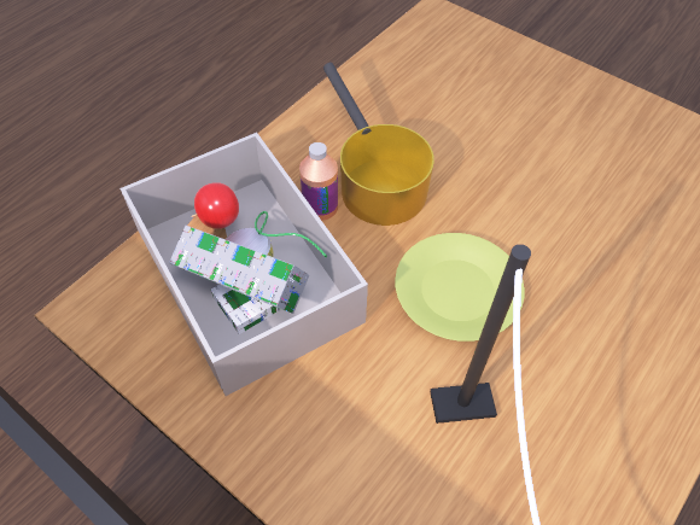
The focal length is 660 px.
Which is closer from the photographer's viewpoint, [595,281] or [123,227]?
[595,281]

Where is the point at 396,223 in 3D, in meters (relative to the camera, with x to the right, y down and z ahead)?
(0.086, -0.072, 1.221)

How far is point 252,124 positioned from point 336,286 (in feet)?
4.92

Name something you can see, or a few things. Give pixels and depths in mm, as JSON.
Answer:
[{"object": "pot", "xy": [381, 165], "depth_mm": 1300}, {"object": "plate", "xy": [451, 284], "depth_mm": 1144}, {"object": "bottle", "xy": [320, 181], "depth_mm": 1137}, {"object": "box", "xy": [240, 268], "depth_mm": 1006}]

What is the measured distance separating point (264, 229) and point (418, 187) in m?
0.29

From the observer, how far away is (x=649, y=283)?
115.3 centimetres

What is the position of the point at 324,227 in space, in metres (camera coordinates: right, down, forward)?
(-0.042, -0.057, 1.066)

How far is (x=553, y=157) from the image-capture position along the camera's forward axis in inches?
51.99

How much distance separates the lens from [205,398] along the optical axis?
3.361 ft

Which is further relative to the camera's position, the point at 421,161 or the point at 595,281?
the point at 421,161

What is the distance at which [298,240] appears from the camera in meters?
1.20

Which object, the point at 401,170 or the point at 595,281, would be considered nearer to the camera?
the point at 595,281

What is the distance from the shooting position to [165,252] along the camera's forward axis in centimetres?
117.9

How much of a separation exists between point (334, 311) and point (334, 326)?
0.05m

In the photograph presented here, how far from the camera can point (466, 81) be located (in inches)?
56.99

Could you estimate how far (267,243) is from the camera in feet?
3.64

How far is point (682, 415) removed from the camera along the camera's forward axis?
1.02 m

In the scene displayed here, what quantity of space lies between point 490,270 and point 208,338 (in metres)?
0.50
